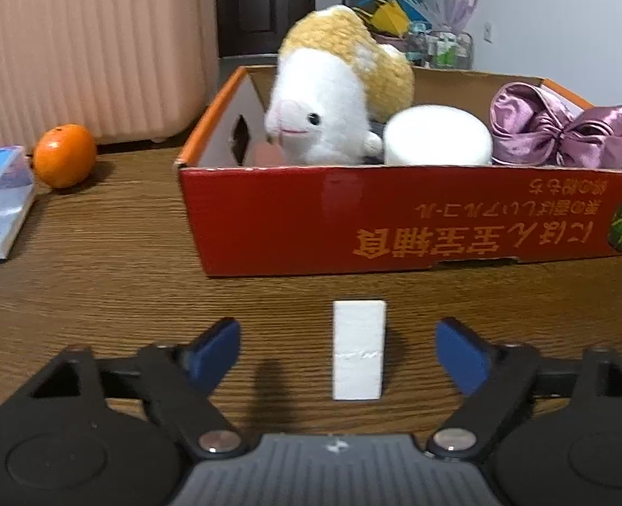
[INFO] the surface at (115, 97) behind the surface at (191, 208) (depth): 14 cm
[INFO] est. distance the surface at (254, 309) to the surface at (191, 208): 6 cm
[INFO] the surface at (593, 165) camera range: 20 cm
